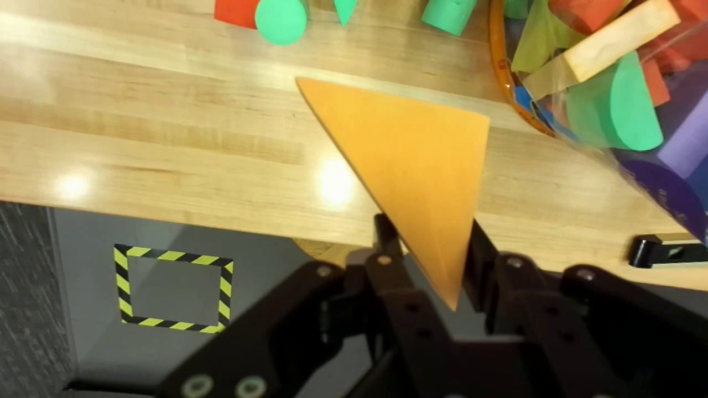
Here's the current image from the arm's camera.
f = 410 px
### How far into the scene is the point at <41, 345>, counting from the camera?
Looks like 77.0in.

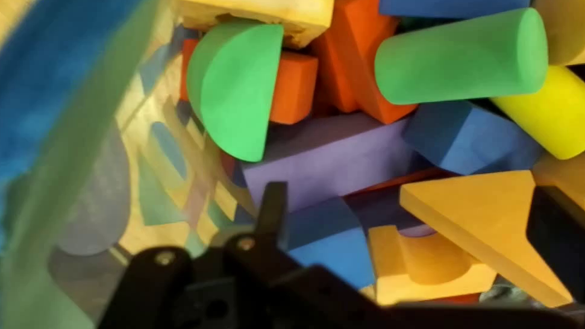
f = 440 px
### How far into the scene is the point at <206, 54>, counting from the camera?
Looks like 9.2in.

